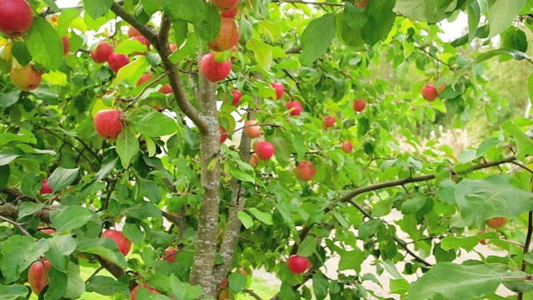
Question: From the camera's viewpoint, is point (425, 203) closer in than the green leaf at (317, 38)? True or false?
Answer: False

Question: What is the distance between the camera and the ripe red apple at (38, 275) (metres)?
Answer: 1.282 m

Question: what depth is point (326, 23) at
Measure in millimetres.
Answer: 1139 mm

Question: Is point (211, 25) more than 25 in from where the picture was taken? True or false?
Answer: True

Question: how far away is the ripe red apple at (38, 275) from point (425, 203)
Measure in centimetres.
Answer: 84.8 cm

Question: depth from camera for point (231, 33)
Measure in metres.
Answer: 1.269 m

